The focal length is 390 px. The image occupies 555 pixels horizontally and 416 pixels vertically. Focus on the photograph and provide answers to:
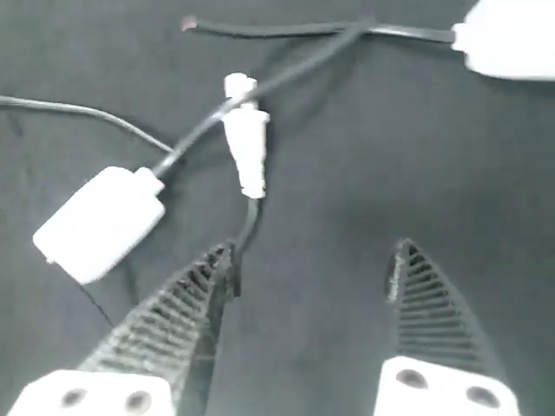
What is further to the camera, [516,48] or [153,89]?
[153,89]

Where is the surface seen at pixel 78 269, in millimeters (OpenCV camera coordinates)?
(-83, 29, 168)

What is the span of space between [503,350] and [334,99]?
5.39 inches

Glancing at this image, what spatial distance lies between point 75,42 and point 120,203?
8.7cm

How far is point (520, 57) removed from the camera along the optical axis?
0.165m

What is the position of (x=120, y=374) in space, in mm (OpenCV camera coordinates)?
(-30, 34, 78)

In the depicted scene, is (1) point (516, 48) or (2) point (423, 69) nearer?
(1) point (516, 48)

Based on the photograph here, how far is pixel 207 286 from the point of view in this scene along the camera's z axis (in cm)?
10.7

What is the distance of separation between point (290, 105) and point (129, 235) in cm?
9.4

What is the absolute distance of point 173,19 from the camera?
0.191m

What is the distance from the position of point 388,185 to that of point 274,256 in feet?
0.204

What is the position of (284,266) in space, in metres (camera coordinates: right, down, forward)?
(0.005, 0.030, 0.183)

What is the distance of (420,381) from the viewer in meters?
0.077

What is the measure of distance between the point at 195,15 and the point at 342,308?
15.6 cm

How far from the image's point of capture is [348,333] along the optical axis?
0.181m

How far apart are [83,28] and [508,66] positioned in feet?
0.646

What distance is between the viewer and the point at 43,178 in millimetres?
191

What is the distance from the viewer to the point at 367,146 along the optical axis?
0.602 ft

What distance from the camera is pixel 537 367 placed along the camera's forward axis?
17.6 centimetres

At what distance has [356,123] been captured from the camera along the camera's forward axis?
0.184 meters
